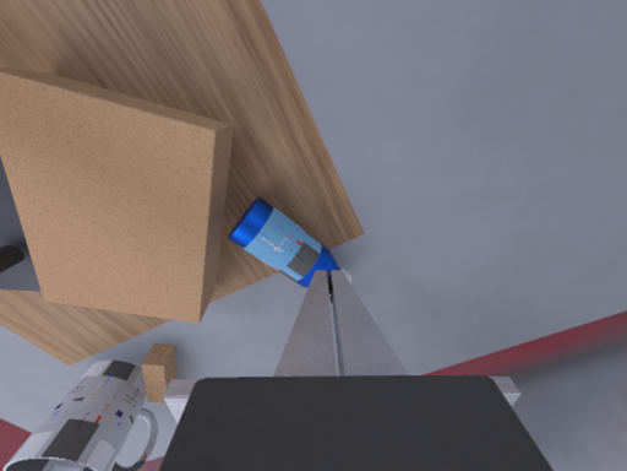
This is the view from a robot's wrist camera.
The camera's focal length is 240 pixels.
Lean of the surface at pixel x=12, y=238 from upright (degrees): 89°
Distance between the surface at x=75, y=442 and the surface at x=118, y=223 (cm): 24.5 cm
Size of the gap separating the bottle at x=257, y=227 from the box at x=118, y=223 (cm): 1.1 cm
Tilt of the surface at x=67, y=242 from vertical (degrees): 90°
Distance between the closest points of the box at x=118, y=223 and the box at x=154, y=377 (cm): 10.2 cm
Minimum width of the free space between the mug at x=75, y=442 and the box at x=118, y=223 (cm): 14.6 cm
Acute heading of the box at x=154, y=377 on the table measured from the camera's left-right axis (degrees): 78°
